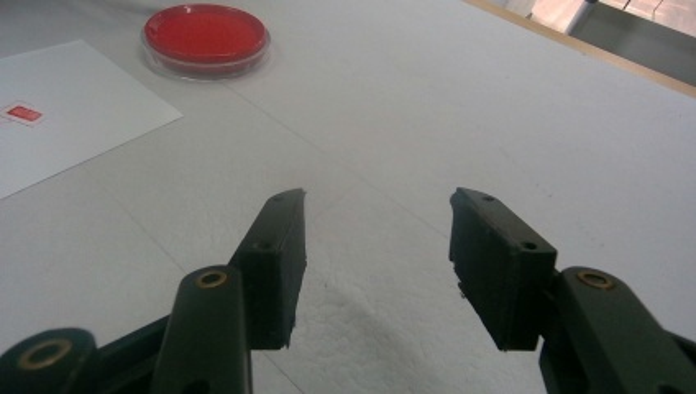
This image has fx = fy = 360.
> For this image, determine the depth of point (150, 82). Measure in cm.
~21.0 centimetres
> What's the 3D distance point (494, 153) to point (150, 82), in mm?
~211 millimetres
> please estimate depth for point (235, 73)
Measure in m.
~0.227 metres
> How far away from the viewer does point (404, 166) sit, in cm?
~19.6 centimetres
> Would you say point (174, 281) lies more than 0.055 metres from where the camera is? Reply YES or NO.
YES
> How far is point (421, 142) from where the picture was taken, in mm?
~213 millimetres
